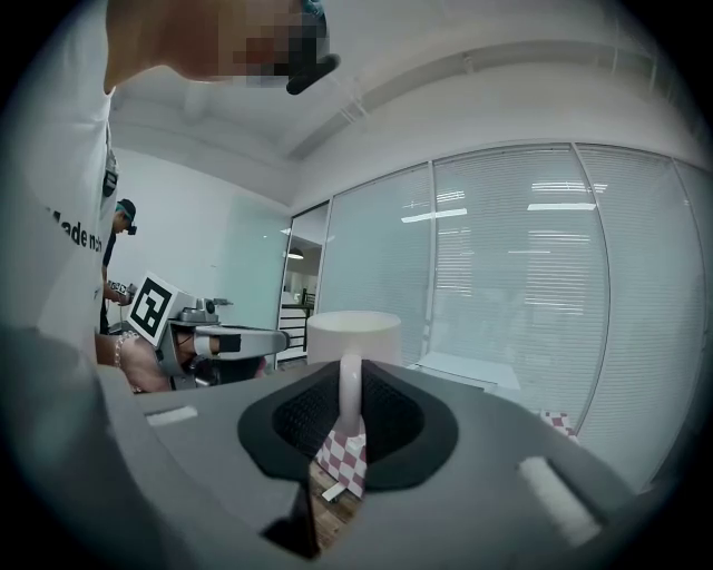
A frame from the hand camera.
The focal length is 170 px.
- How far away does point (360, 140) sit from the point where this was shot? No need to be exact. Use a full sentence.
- From the viewpoint of this photo, point (360, 140) is 2.1 m away.
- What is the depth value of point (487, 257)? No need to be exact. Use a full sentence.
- As far as I can tell, point (487, 257) is 1.1 m from the camera.
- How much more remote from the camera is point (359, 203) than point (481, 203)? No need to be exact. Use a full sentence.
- Relative to point (481, 203), point (359, 203) is further back by 0.8 m.
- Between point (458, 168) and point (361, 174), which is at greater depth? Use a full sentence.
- Of point (458, 168) and point (361, 174), the camera is farther from point (361, 174).
